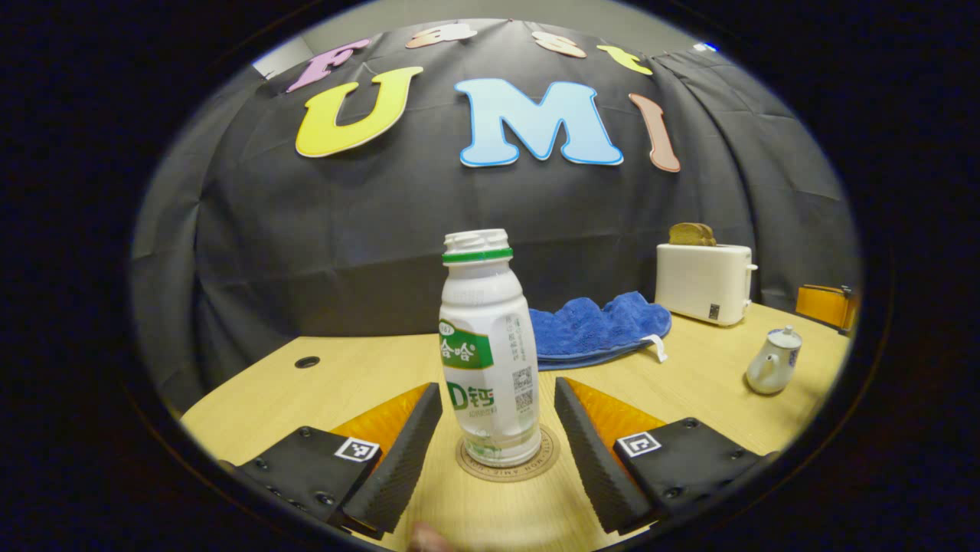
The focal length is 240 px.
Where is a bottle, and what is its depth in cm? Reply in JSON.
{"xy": [488, 351], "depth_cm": 11.9}
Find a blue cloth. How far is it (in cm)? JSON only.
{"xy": [583, 336], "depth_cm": 34.1}
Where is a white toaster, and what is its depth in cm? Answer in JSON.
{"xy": [695, 271], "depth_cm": 37.6}
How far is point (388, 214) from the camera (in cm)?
45.9
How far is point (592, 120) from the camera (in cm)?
45.1
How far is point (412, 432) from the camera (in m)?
0.087
